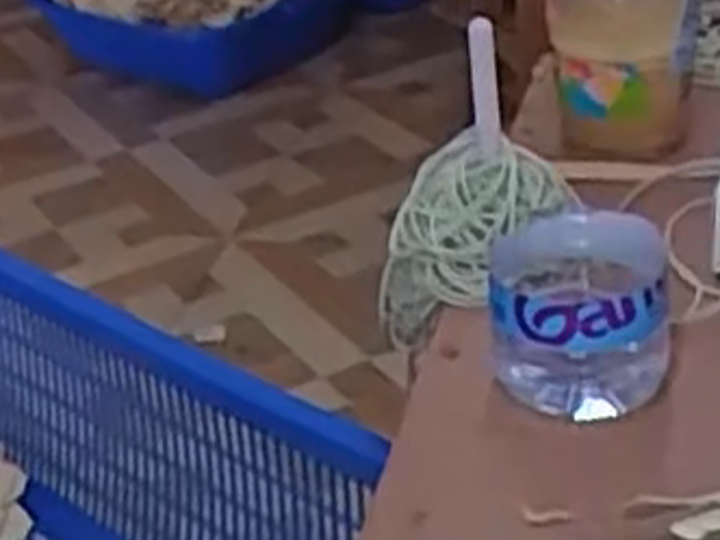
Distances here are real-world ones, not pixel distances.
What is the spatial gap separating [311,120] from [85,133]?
43.6cm

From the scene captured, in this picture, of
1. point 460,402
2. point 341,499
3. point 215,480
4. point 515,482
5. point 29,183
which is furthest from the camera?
point 29,183

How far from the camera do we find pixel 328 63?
2832mm

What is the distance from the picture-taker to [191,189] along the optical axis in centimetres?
249.4

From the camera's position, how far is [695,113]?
79.4 centimetres

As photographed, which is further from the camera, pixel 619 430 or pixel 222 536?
pixel 222 536

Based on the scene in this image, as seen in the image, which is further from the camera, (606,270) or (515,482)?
(606,270)

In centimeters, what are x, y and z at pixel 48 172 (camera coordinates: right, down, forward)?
(-56.0, -17.5, 258.4)

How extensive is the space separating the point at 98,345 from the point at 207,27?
193.9 cm

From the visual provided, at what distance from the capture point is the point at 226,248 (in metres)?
2.268

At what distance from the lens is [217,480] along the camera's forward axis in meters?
0.839

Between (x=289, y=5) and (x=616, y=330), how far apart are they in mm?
2284

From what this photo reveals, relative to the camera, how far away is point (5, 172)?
2.625m

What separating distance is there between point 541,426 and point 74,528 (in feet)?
1.438

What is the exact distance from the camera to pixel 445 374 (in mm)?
639

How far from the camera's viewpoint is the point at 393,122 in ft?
8.793

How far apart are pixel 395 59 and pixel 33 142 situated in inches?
29.06

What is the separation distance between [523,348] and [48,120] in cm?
238.8

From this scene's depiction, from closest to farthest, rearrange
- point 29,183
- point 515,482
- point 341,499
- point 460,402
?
point 515,482
point 460,402
point 341,499
point 29,183

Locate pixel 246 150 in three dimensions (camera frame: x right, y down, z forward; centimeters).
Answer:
(-21.0, -22.0, 267.5)

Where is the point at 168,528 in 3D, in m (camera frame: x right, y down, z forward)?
(-0.117, 0.157, 0.888)

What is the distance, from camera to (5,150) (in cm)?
269.0

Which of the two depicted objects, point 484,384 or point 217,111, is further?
point 217,111
